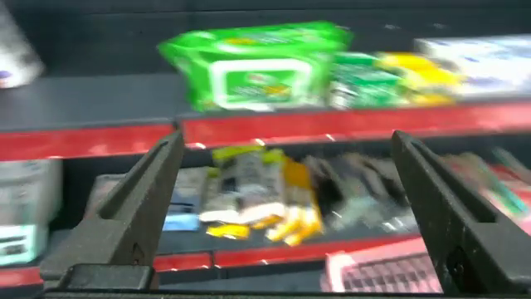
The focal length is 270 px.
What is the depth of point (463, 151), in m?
0.948
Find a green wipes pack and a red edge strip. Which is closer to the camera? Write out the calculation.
Green wipes pack: at (257, 69), depth ≈ 34.9 cm
Red edge strip: at (485, 119), depth ≈ 48.3 cm
Depths: 34.9 < 48.3
Closer to the camera: green wipes pack
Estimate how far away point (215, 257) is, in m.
0.725
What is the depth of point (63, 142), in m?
0.384
